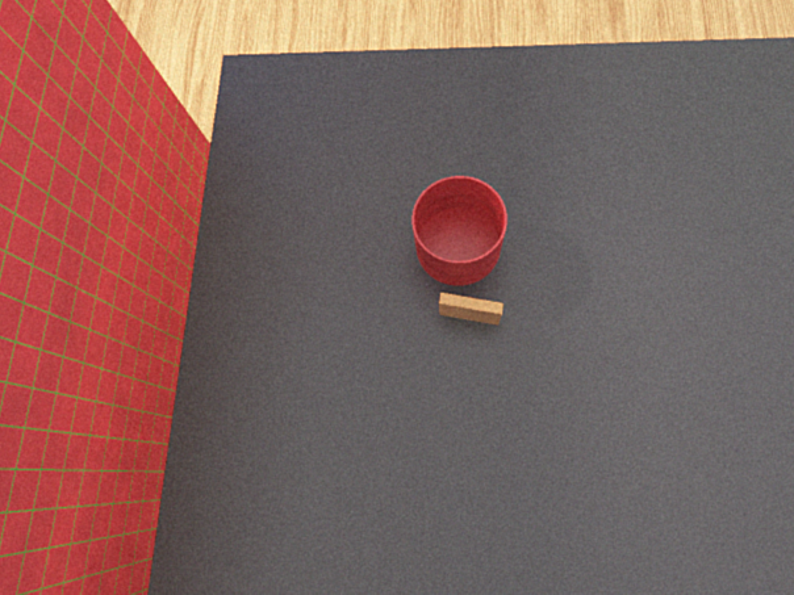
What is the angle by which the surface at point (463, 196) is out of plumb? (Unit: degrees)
0°
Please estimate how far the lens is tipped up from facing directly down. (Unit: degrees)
17°
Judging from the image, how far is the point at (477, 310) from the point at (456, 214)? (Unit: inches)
6.2 inches
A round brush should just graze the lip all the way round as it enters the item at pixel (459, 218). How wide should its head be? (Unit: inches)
4.3 inches
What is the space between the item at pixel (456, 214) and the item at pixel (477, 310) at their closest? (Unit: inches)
1.1 inches
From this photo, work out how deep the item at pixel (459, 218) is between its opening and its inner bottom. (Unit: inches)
3.5 inches
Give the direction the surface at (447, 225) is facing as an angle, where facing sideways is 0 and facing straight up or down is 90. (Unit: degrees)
90°
